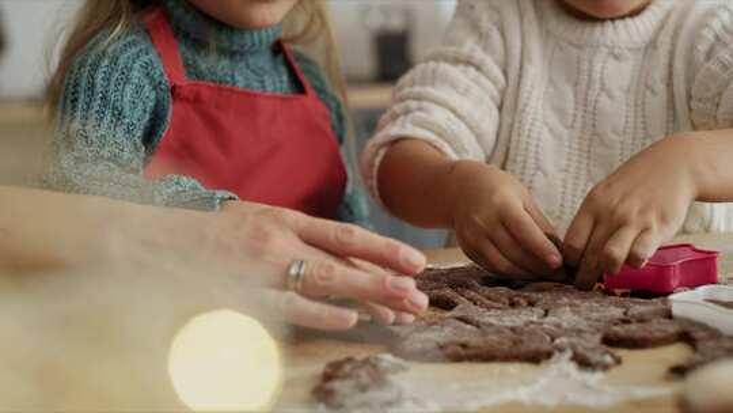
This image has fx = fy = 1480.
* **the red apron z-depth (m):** 1.314
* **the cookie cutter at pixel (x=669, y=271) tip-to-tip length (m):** 0.077
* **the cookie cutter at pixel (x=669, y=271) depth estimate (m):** 0.984
